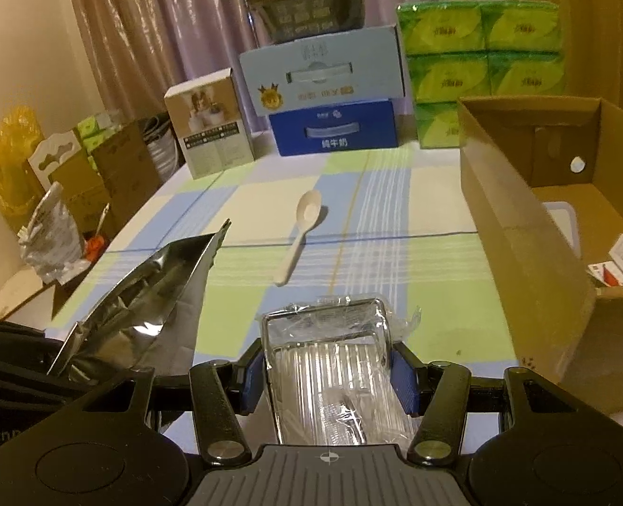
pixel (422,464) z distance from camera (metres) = 0.053
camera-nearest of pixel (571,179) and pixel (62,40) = pixel (571,179)
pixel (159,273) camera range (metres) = 0.161
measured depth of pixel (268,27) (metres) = 0.530
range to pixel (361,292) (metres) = 0.338
